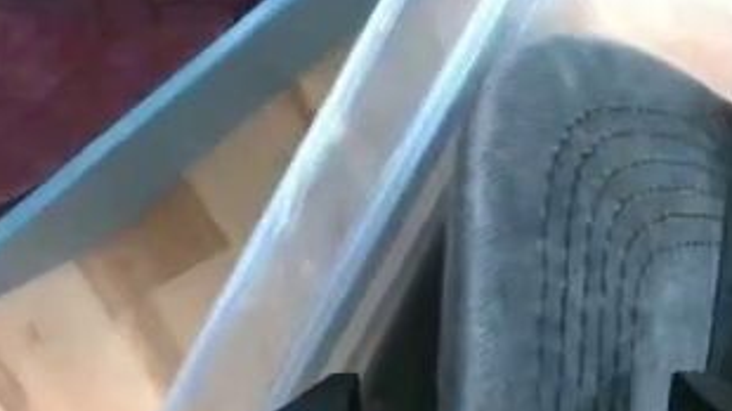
Operator: I want to know how far the spot at (72, 367) is from the camera. (Unit: m) Just the number.
Robot: 0.241
Operator: depth from camera for the spot at (277, 204)
(Unit: m) Just the number.
Robot: 0.236
Operator: Which of the spot at (57, 147) and the spot at (634, 390) is at the greater distance from the camera?
Robot: spot at (57, 147)
Operator: What margin of depth does the spot at (109, 237) have over the spot at (497, 145)? (Unit: m) Just the number.
Robot: 0.133
